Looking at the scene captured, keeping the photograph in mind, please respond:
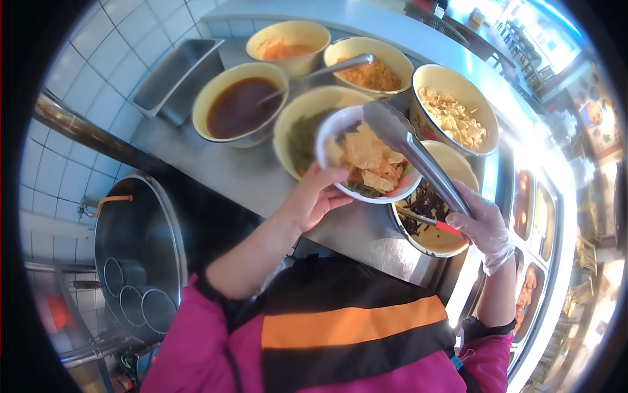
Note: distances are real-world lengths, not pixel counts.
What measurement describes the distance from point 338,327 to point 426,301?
141 millimetres

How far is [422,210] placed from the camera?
0.458 meters

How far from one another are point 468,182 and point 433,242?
171 millimetres

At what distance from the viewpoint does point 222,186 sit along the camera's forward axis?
46.4 cm

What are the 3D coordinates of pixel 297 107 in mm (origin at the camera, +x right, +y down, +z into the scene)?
(-62, -216, 392)

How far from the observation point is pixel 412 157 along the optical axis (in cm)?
23.3

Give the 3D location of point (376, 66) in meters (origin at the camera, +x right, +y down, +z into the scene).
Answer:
(0.145, -0.407, 0.463)

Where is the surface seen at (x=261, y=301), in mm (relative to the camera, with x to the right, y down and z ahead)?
(-90, 132, 248)

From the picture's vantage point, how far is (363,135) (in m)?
0.262

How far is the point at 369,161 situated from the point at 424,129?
0.901ft

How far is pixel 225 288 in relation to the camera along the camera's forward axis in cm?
23.1

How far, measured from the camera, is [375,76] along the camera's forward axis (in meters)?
0.458

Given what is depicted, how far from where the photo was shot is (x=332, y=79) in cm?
40.1

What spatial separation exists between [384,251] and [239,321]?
350mm

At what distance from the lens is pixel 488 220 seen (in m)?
0.206

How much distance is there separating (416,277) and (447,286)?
88 millimetres

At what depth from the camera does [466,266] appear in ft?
1.752
